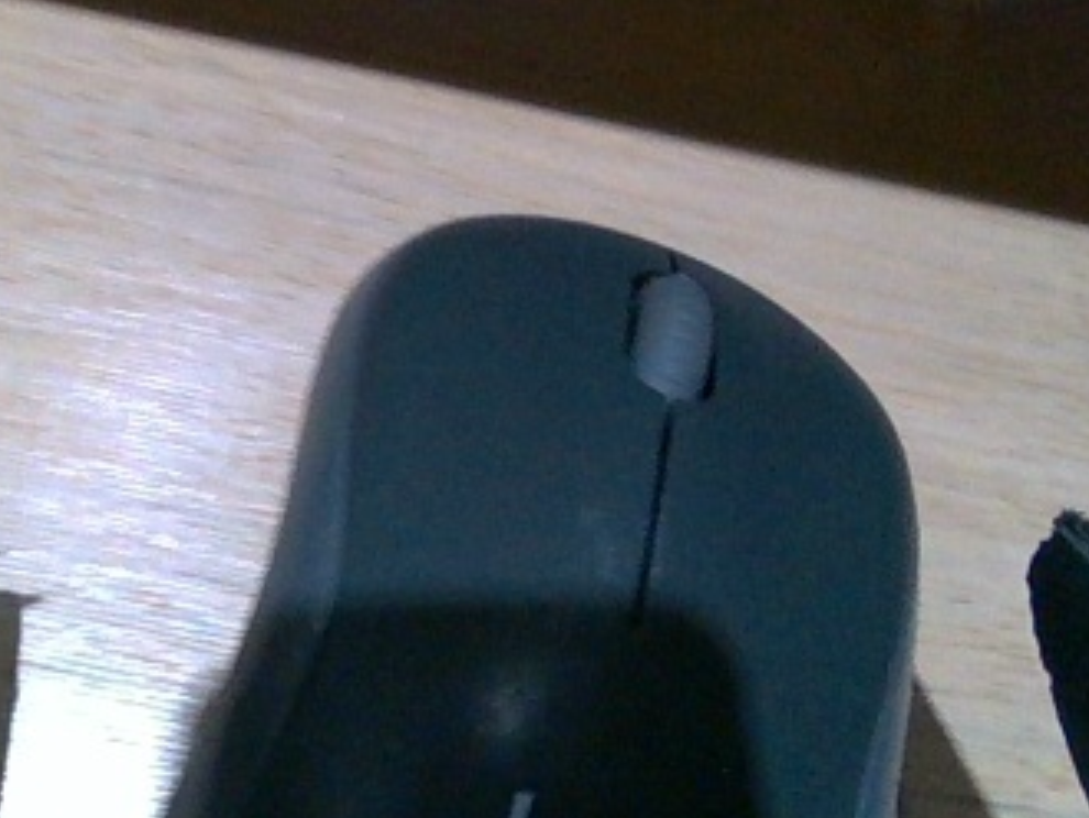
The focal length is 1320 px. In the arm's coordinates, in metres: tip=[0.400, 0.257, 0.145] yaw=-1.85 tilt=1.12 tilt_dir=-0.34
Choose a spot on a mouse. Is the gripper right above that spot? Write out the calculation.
Mouse: at (579, 625)
Spot straight below the gripper: (483, 571)
Gap right in the picture ≈ 0.006 m
Gap up in the picture ≈ -0.006 m
Picture right, in the arm's axes = (cos(yaw), sin(yaw)) = (cos(-1.85), sin(-1.85)) = (-0.276, -0.961)
Picture up, in the arm's axes = (-sin(yaw), cos(yaw)) = (0.961, -0.276)
Move = gap right · picture right + gap up · picture up = 0.006 · (-0.276, -0.961) + (-0.006) · (0.961, -0.276) = (-0.007, -0.004) m
Goal = tip + move = (0.400, 0.257) + (-0.007, -0.004) = (0.393, 0.253) m
Length of the move = √((-0.007)² + (-0.004)²) = 0.008 m
Lined up (within 0.02 m)? 0.008 < 0.02, so yes
